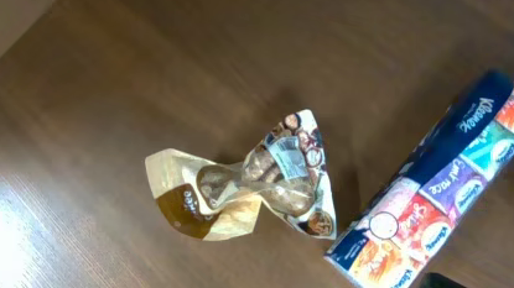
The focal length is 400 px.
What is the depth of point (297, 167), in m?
0.44
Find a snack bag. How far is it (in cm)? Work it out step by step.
Pixel: (208, 194)
Edge pixels: (158, 206), (326, 172)
Apparent size = sqrt((326 - 158)^2 + (206 - 172)^2) = 171 px
Actual size ≈ 18.7 cm
Distance = focal length * actual size / apparent size = 400 * 18.7 / 171 = 43.7 cm
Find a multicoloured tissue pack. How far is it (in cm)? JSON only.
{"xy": [396, 236], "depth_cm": 39.7}
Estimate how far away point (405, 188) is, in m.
0.41
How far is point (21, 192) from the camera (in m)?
0.52
